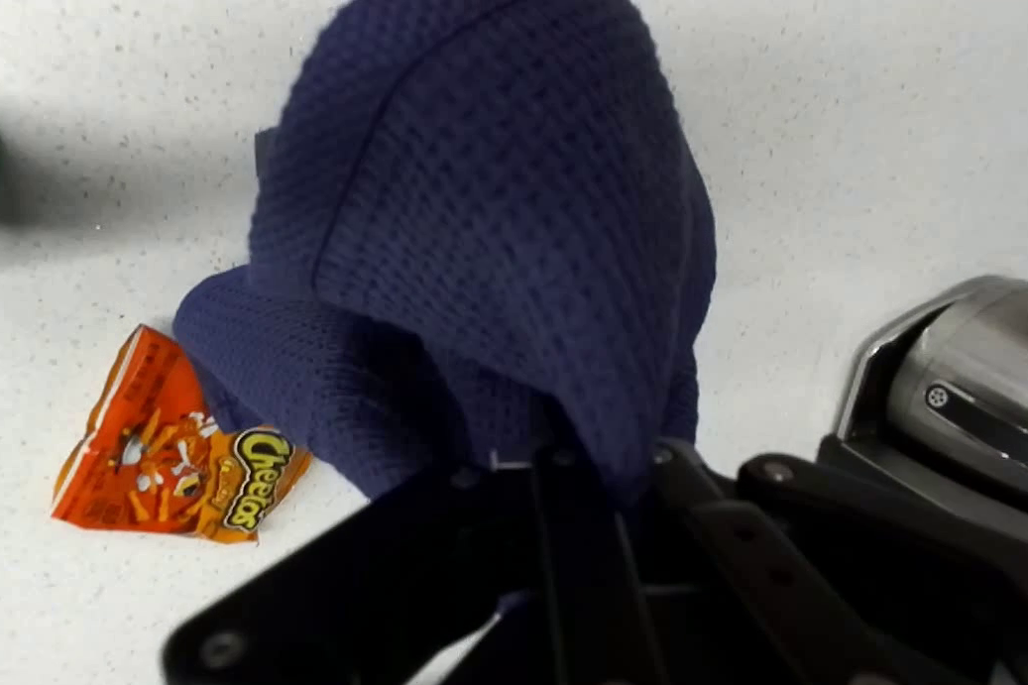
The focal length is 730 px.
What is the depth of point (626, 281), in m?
0.114
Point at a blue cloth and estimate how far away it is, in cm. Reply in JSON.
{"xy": [522, 181], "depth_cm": 11.4}
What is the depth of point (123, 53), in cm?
30.2
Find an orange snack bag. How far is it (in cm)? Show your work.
Pixel: (161, 474)
Edges: (90, 416), (273, 506)
Apparent size = √((273 - 90)² + (506 - 416)²) = 204 px
Actual size ≈ 10.4 cm
Depth = focal length × actual size / apparent size = 730 × 10.4 / 204 = 37.2 cm
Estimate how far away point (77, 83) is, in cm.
30.3
